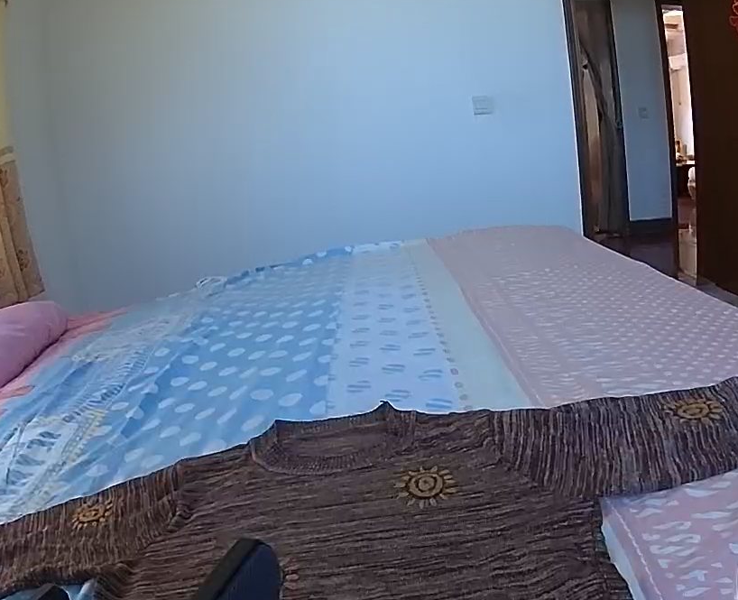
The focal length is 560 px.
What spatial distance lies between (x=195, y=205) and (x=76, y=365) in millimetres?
1543

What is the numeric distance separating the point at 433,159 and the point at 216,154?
998 millimetres

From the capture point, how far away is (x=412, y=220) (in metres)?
2.514

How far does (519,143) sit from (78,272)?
7.280ft

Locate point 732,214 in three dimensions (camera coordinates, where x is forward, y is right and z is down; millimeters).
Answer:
(2378, 1812, -508)

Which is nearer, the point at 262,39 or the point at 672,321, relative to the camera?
the point at 672,321

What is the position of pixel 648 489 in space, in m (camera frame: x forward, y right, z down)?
(0.360, 0.207, 0.141)

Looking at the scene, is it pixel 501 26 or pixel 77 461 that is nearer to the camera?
pixel 77 461

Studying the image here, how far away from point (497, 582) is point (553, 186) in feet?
7.892

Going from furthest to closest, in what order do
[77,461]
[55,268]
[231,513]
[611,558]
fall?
[55,268] > [77,461] > [231,513] > [611,558]

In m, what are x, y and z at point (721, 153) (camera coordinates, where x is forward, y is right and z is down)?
(2.386, 1.754, -0.835)

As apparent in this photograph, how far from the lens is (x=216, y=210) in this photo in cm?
249.9

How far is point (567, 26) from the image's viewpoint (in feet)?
7.540

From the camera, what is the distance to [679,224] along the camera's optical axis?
13.468ft

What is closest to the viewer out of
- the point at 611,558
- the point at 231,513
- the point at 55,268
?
the point at 611,558

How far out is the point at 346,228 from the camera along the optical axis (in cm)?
252.1

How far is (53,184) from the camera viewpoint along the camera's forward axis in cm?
235.1

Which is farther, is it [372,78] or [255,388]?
[372,78]

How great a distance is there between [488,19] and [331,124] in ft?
2.817

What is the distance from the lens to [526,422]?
481mm

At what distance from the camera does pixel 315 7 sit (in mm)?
2294

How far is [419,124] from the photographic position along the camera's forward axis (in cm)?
242.4

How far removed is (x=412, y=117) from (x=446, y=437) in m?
2.143
